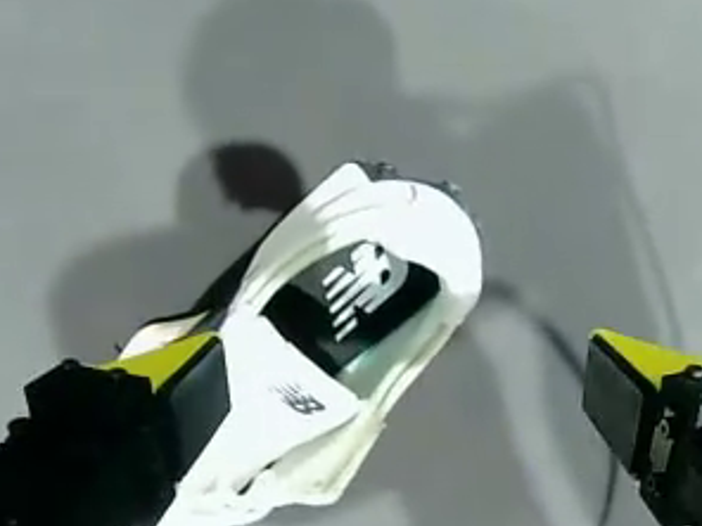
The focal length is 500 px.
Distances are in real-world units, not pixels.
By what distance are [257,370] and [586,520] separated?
0.33 m

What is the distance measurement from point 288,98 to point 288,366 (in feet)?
0.49

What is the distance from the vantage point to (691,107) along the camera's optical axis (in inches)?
11.78

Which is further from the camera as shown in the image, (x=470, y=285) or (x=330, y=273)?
(x=330, y=273)

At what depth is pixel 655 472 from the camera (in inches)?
2.83

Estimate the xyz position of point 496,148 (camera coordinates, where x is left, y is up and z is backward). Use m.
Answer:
(-0.088, 0.068, -0.288)

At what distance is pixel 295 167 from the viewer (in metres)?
0.28

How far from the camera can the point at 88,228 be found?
27.0cm

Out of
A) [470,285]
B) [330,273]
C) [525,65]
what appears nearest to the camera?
[470,285]

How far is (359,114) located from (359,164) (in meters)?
0.03

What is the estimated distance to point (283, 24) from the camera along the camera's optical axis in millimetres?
260

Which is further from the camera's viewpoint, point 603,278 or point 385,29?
point 603,278

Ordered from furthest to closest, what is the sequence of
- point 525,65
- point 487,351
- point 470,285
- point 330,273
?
1. point 487,351
2. point 525,65
3. point 330,273
4. point 470,285

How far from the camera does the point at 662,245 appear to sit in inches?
12.44

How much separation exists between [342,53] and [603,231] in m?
0.21

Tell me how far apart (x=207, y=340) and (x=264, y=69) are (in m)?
0.20

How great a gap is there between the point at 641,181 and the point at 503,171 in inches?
4.29

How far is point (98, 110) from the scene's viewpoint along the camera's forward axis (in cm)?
25.8

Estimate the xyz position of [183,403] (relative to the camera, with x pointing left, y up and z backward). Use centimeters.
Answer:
(3.3, -2.9, -9.3)

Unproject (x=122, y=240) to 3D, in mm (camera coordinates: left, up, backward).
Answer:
(134, 8, -274)

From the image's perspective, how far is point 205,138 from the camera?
26.9cm

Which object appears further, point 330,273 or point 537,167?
point 537,167

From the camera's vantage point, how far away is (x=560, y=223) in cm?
30.2
